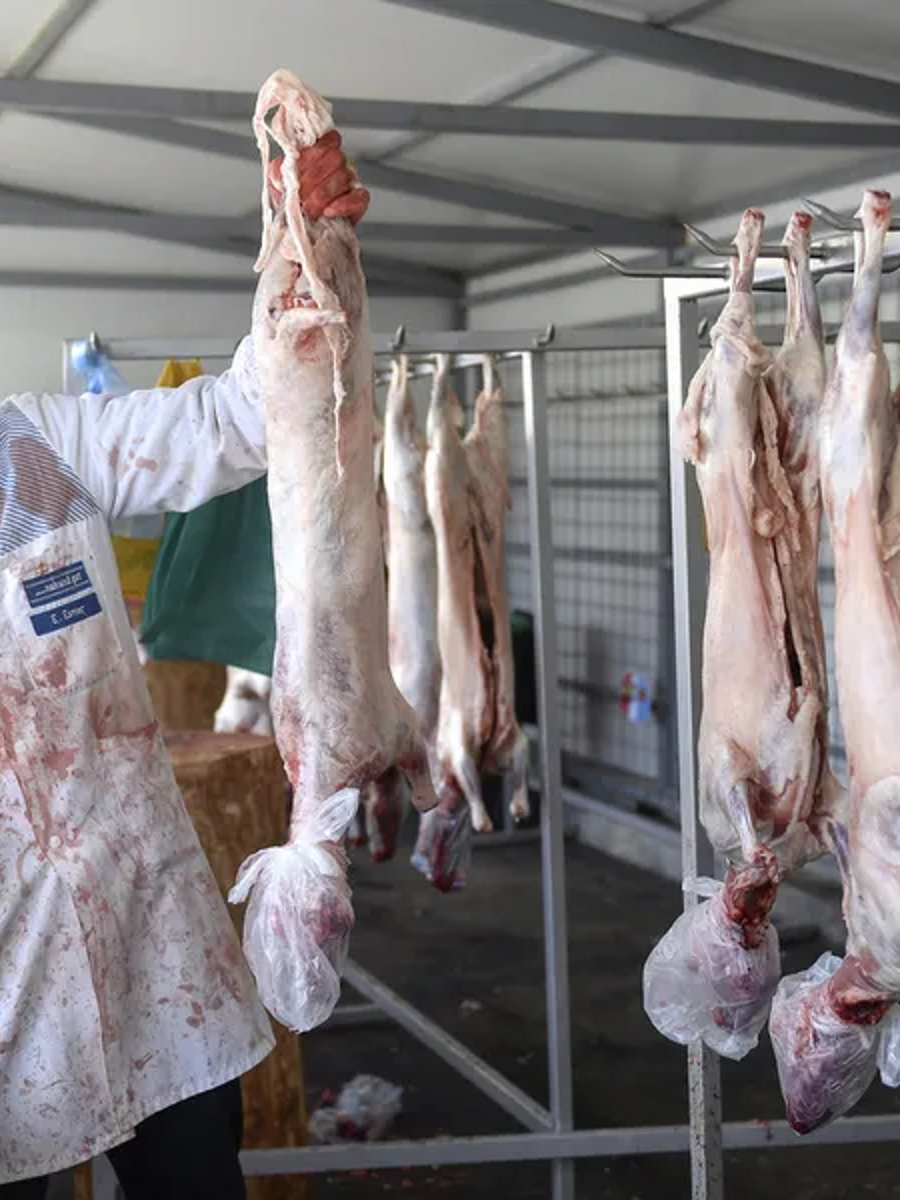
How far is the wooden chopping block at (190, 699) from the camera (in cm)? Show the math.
Edges: (147, 681), (226, 681)
Actual size ≈ 27.9 cm
Size in pixels = 226 − 147 = 79 px
Focal length ≈ 1530 px
Distance from the camera = focal length × actual size / size in pixels = 1530 × 27.9 / 79 = 540.3 cm
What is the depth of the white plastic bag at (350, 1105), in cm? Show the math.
Edges: (313, 1109), (401, 1108)
Actual size ≈ 27.0 cm
Size in pixels = √((401 − 313)² + (1109 − 1108)²) = 88 px
Distance from the camera = focal length × actual size / size in pixels = 1530 × 27.0 / 88 = 469.4 cm
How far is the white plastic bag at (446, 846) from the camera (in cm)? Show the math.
Edges: (458, 801), (442, 891)
Actual size ≈ 25.8 cm
Size in pixels = √((458 − 442)² + (891 − 801)²) = 91 px
Distance from the camera = focal length × actual size / size in pixels = 1530 × 25.8 / 91 = 433.8 cm
